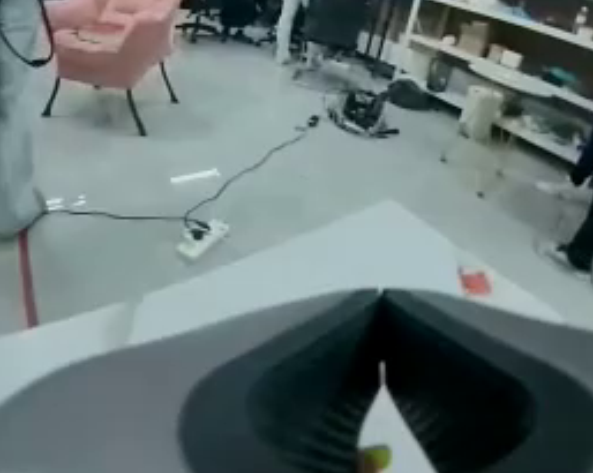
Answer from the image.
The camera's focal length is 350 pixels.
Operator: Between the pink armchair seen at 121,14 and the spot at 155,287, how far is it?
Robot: The straight-line distance between the spot at 155,287 and the pink armchair seen at 121,14 is 1.59 m.
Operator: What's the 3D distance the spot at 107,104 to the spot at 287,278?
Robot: Measured point to point, the spot at 107,104 and the spot at 287,278 are 1.87 m apart.
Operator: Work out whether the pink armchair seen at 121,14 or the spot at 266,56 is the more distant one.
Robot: For the pink armchair seen at 121,14 versus the spot at 266,56, the deeper object is the spot at 266,56.
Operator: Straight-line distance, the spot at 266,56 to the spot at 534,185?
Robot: The straight-line distance between the spot at 266,56 and the spot at 534,185 is 2.80 m.
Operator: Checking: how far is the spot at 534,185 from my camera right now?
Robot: Judging by eye, the spot at 534,185 is 1.94 m from the camera.
